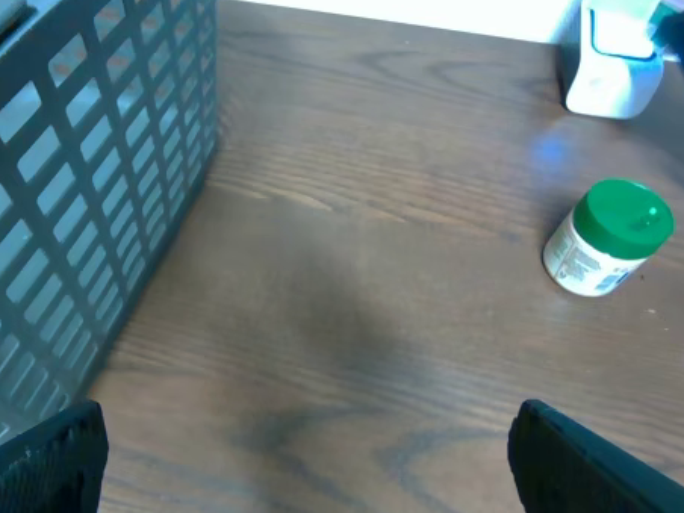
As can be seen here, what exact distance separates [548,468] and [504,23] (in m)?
0.69

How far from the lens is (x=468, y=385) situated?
1.270 feet

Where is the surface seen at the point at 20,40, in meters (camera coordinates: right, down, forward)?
(-0.105, -0.071, 0.151)

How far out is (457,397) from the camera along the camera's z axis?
0.38 metres

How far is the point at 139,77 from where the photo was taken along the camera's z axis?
266mm

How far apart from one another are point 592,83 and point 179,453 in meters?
0.55

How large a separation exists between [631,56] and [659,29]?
0.08 meters

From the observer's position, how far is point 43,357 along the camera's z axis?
254 mm

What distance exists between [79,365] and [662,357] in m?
0.44

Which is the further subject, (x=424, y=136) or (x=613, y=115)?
(x=613, y=115)

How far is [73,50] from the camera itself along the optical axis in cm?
20.1

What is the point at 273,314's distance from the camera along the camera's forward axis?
0.40m

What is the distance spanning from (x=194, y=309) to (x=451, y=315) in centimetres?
21.4

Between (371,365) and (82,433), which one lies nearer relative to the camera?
(82,433)

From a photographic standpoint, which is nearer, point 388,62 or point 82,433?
point 82,433

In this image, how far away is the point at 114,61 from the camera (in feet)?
0.78

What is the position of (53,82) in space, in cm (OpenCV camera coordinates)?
(-12.1, -7.3, 19.5)

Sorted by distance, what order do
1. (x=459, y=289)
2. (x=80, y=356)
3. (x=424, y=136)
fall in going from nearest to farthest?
(x=80, y=356) → (x=459, y=289) → (x=424, y=136)

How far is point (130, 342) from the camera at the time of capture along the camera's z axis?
37.6cm

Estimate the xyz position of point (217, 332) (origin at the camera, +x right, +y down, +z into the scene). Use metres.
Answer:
(-0.101, 0.061, 0.389)

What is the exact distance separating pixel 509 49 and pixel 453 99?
0.14 meters

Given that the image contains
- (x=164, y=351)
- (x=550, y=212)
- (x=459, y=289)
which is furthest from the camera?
(x=550, y=212)

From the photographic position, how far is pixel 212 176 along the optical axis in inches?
18.88
